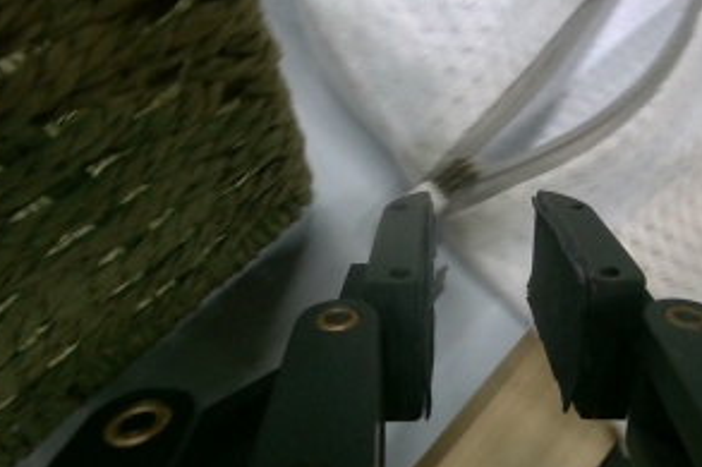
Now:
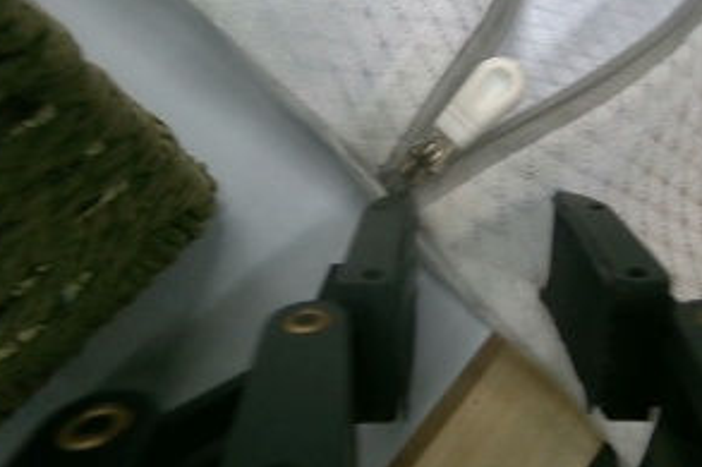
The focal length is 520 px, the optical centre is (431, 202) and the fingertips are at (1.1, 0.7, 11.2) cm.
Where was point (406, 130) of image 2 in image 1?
[452, 147]
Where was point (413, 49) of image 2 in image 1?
[471, 80]
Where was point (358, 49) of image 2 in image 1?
[430, 75]
